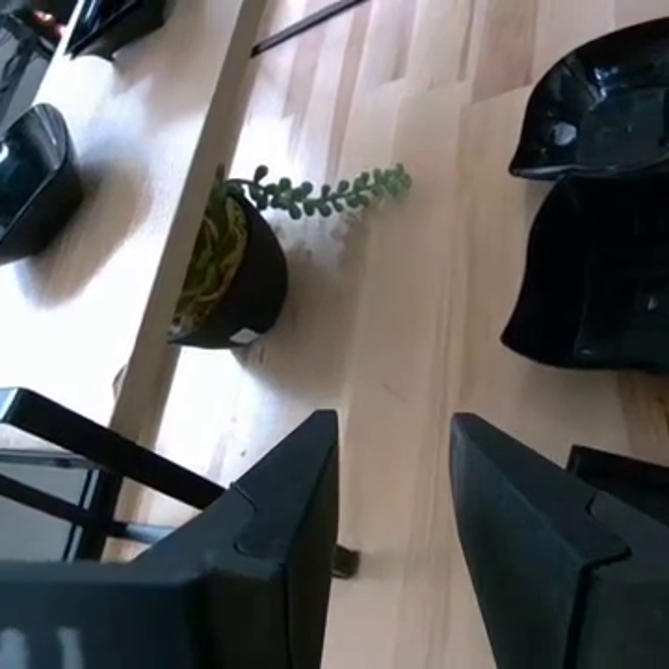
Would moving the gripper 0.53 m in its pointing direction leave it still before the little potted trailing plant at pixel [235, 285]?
No
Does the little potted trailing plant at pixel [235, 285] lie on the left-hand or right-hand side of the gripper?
Left
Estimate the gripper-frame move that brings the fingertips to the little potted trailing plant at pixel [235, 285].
0.077 m left, 0.035 m down, 0.245 m forward
